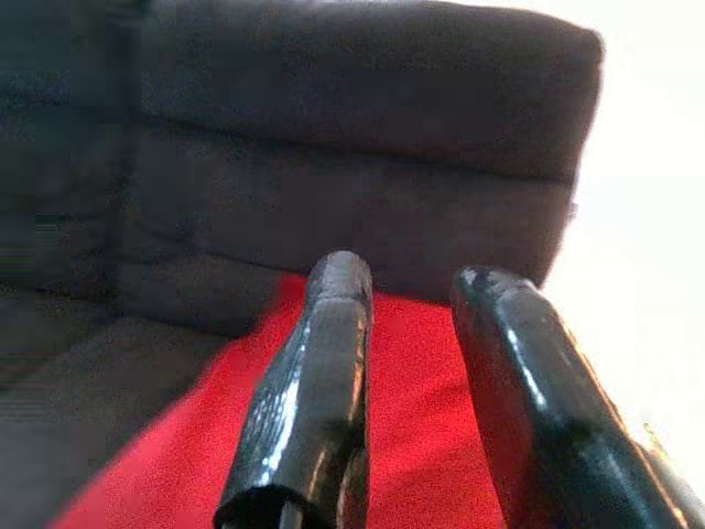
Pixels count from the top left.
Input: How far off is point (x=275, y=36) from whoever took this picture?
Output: The depth is 22.8 inches.
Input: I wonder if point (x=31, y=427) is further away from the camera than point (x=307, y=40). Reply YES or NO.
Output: NO
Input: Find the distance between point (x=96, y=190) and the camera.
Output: That's 30.4 inches.
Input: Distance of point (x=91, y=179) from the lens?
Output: 30.2 inches, roughly.
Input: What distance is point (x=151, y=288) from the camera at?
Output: It's about 30.1 inches away.
